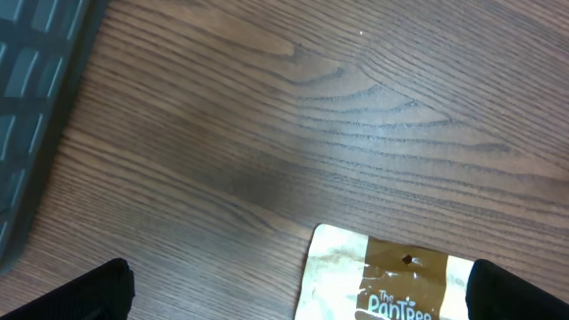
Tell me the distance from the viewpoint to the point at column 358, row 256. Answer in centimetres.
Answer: 25.6 centimeters
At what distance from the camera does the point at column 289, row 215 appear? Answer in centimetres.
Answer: 25.3 centimeters
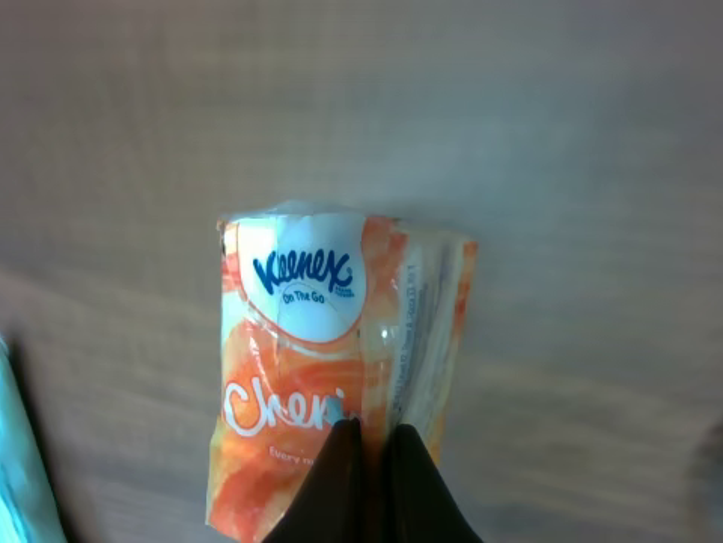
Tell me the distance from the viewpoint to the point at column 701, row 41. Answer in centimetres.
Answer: 17.1 centimeters
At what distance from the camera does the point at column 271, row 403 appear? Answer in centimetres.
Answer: 10.3 centimeters
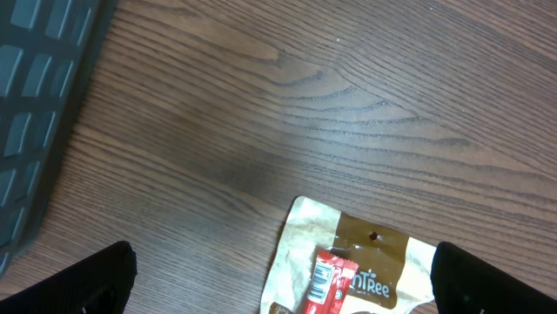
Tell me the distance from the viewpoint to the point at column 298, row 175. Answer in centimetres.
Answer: 25.1 centimeters
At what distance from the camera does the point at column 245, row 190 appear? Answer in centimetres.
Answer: 25.1 centimeters
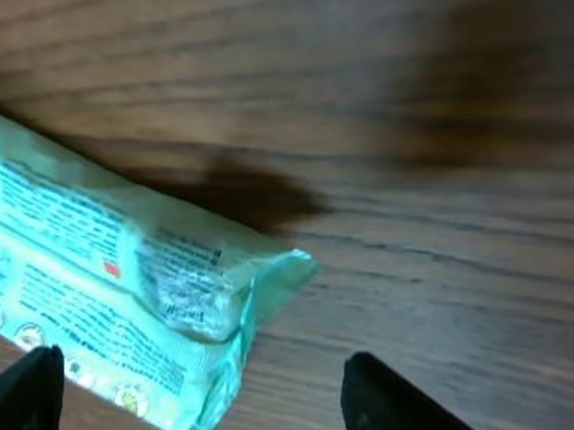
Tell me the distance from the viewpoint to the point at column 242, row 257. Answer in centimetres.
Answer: 11.8 centimeters
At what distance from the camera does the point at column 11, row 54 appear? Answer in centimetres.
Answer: 13.0 centimeters
